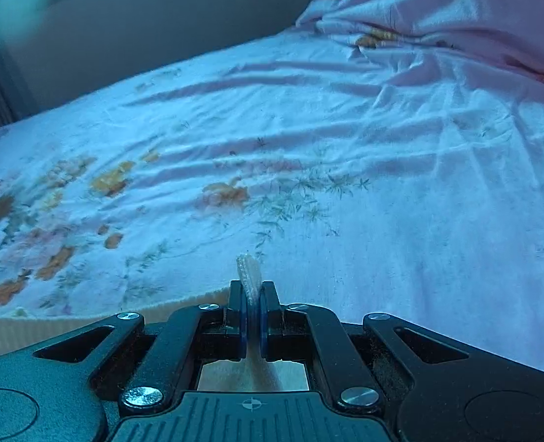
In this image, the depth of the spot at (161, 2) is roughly 55.8 in.
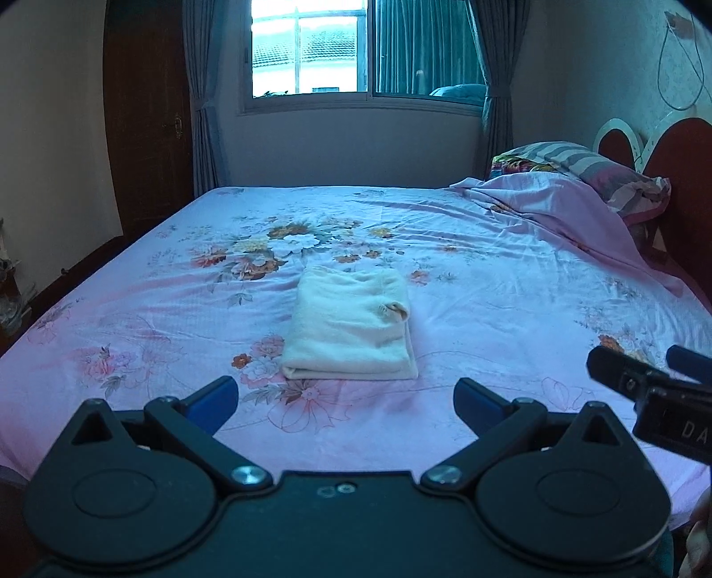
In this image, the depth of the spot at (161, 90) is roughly 70.1 in.
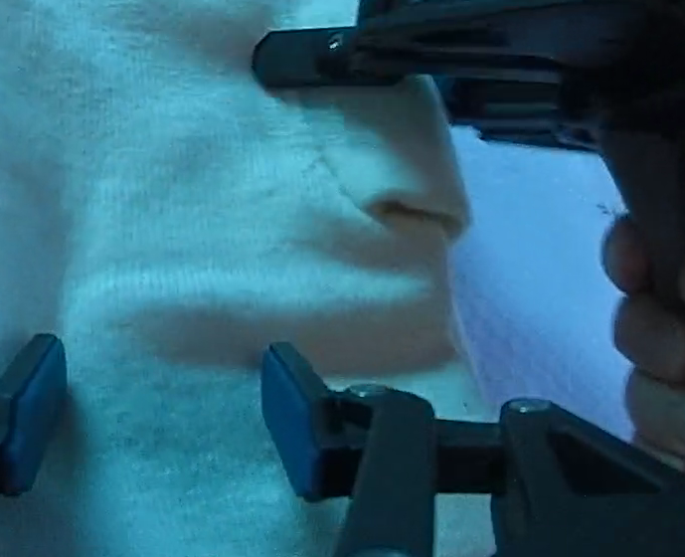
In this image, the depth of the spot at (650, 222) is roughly 7.6 in.
